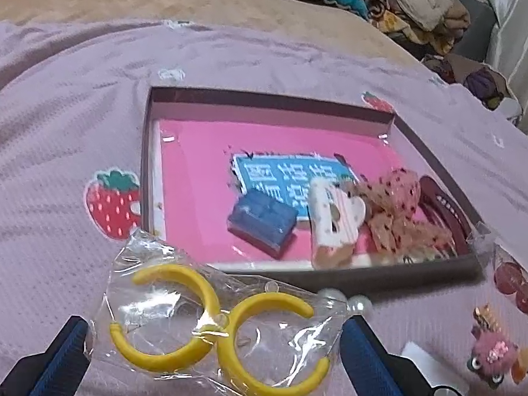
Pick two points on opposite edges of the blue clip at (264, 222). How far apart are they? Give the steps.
Real span ≈ 4.7 cm
Endpoints: (233, 205), (291, 237)
Span in pixels = √((291 − 233)² + (237 − 205)²) = 66 px
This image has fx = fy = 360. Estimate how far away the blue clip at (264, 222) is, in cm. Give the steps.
Distance = focal length × real span / span in pixels = 360 × 4.7 / 66 = 25.6 cm
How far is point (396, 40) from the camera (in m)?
1.446
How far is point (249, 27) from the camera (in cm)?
66.9
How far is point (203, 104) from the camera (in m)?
0.364
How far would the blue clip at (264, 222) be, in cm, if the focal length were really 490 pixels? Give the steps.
Distance = focal length × real span / span in pixels = 490 × 4.7 / 66 = 34.9 cm
